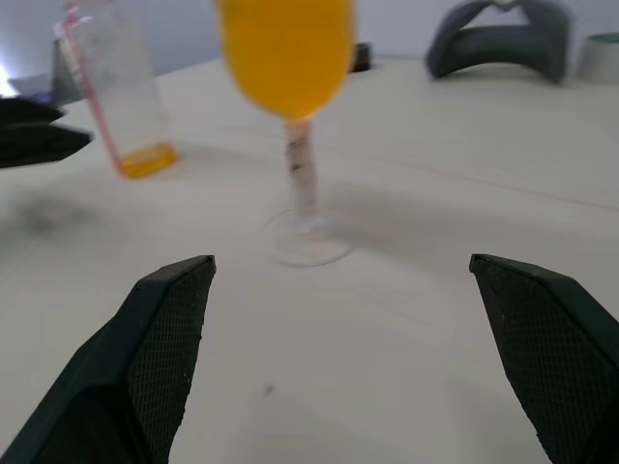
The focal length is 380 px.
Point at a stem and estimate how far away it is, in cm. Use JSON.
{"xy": [300, 155], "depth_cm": 20.9}
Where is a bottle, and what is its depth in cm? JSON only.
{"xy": [114, 76], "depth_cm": 32.4}
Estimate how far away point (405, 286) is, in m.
0.21
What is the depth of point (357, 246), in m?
0.24
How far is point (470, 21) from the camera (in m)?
0.48
